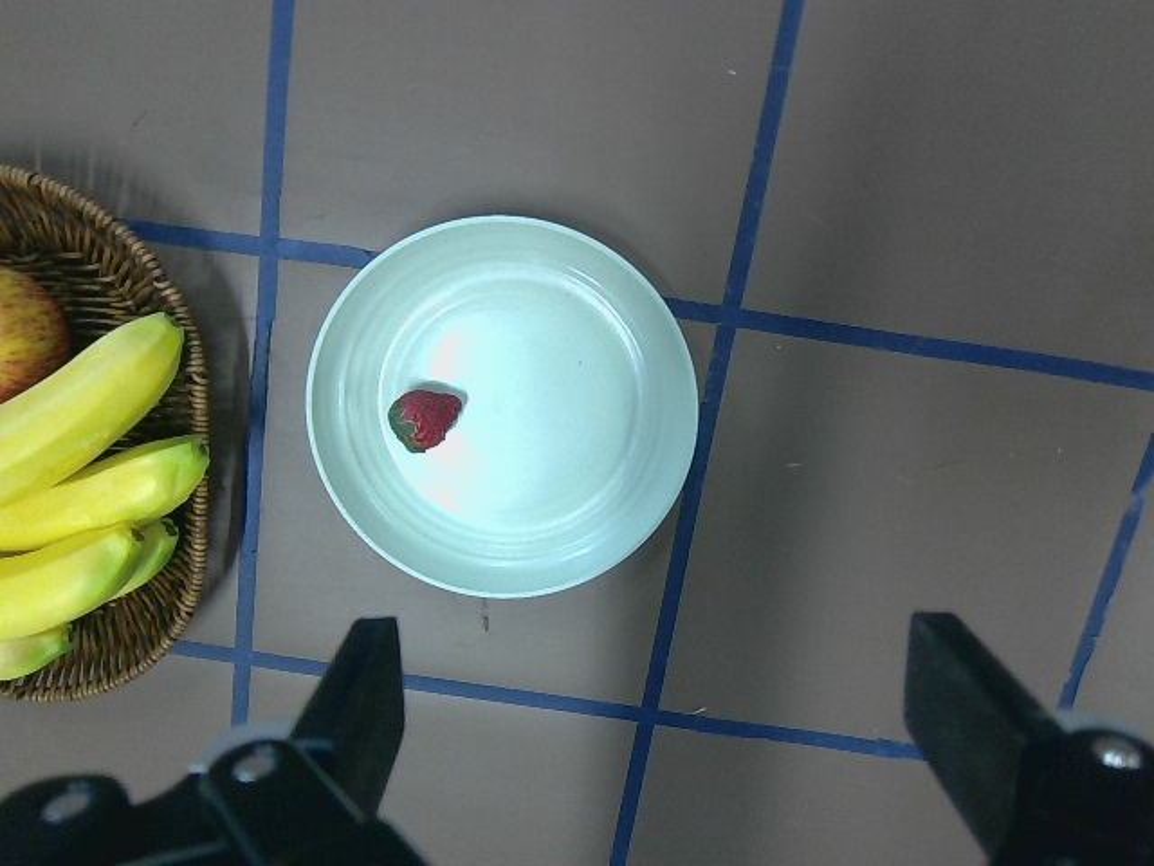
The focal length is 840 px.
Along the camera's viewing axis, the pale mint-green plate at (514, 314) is 0.431 m out.
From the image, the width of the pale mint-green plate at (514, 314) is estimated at 0.196 m.
